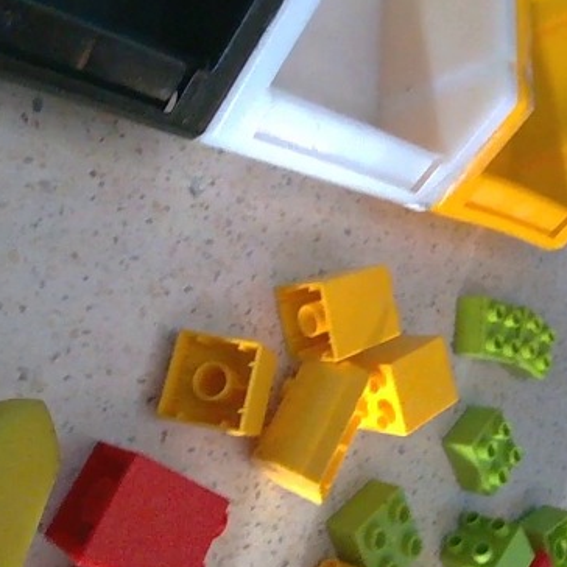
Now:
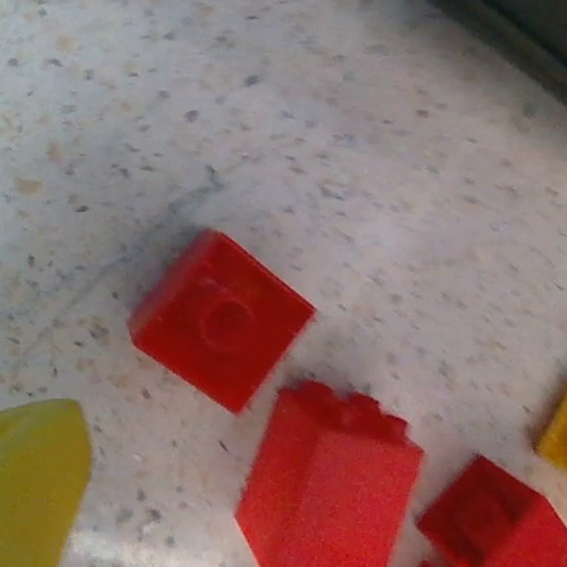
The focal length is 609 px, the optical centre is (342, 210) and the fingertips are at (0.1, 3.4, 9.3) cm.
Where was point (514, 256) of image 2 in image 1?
[71, 244]
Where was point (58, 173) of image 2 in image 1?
out of view
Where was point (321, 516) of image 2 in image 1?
out of view
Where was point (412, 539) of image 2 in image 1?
[40, 553]
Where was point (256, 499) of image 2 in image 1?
out of view
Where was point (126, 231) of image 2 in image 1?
out of view
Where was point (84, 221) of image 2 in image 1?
out of view
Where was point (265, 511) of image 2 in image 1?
out of view
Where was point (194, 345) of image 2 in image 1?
out of view
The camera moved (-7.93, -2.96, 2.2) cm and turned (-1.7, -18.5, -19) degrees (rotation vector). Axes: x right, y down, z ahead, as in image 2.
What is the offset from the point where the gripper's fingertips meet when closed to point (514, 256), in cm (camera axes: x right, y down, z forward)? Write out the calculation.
Match in image 1: (71, 244)
Lens distortion: small
Corrected for the turn = (71, 244) rotated by (1.7, 18.5, 19) degrees = (286, 172)
Shift in x = 286 - 514 = -228 px
Pixels from centre = 286 - 342 = -56 px
Depth = (focal length * move right - pixels from centre * move ahead) / shift = (609 * (-7.93) - (-56) * 2.2) / (-228) = (-4829.37 - (-123.2)) / (-228) = -4706.17 / (-228) = 20.6 cm
Right of the camera = (x - centre x) * depth / focal length = (514 - 342) * 20.6 / 609 = 5.8 cm
Down from the camera = (y - centre y) * depth / focal length = (256 - 210) * 20.6 / 609 = 1.6 cm
Offset = (right, down, depth) - fingertips = (5.8, 1.6, 20.6) - (0.1, 3.4, 9.3) = (5.7, -1.8, 11.3) cm
Would closing now pinch that exact spot? no
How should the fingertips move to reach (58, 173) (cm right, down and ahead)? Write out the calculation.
Match in image 1: out of view, so can't triangulate
Depth ~ 14.6 cm
Right of the camera = (x - centre x) * depth / focal length = (58 - 342) * 14.6 / 609 = -6.8 cm
Down from the camera = (y - centre y) * depth / focal length = (173 - 210) * 14.6 / 609 = -0.9 cm
Offset = (right, down, depth) - fingertips = (-6.8, -0.9, 14.6) - (0.1, 3.4, 9.3) = (-6.9, -4.3, 5.3) cm
Would closing now pinch that exact spot? no
